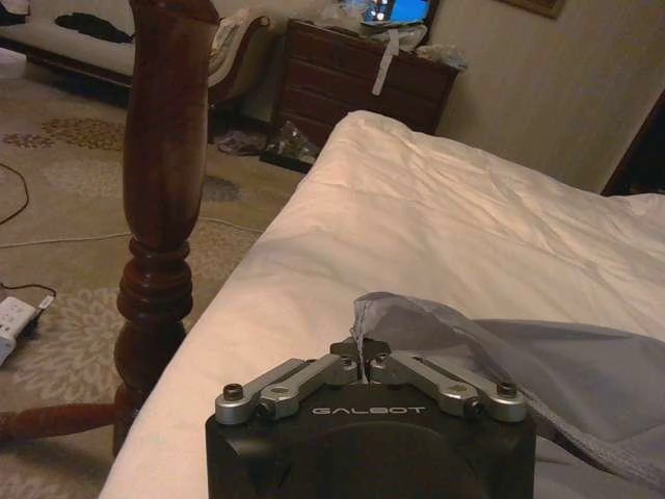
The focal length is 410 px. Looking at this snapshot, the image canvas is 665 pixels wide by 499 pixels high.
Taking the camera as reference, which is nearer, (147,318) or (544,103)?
(147,318)

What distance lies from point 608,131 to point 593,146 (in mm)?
143

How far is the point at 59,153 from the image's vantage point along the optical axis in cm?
202.6

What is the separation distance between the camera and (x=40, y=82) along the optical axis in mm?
2985

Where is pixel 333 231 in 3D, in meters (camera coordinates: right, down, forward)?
(-0.001, -0.029, 0.527)

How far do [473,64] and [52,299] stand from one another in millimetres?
3203

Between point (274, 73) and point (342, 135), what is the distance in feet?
8.193

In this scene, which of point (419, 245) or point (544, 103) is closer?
point (419, 245)

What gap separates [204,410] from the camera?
0.813 feet

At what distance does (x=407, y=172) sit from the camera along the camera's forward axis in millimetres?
927

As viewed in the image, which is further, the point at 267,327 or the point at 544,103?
the point at 544,103

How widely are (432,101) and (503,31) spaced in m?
0.874

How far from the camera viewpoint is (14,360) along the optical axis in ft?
3.143

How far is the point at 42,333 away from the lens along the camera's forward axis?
1047 mm

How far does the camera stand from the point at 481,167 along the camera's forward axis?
47.96 inches

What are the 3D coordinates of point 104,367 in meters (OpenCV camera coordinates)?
(-0.570, 0.282, 1.008)

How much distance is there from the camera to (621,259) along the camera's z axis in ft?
2.522

